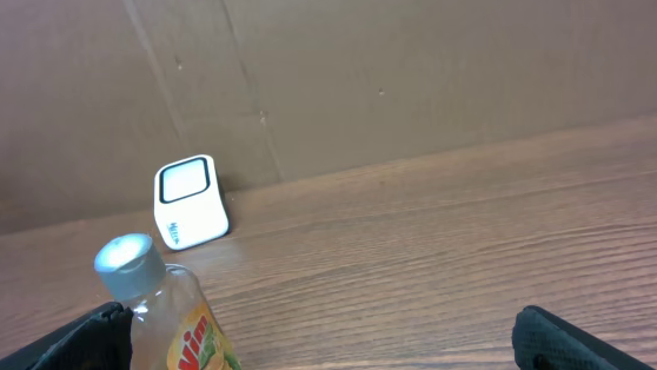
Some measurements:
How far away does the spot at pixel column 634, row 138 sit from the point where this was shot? 50.3 cm
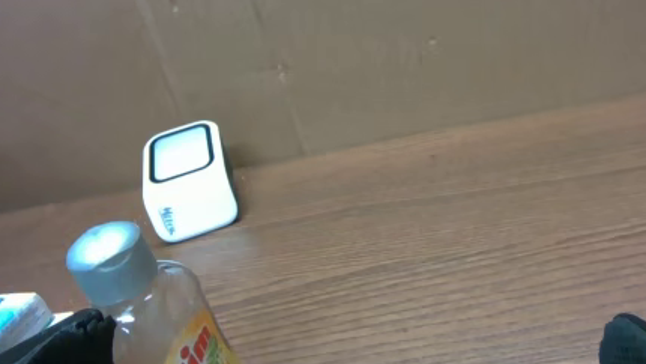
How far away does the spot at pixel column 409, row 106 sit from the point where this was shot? 60.7 cm
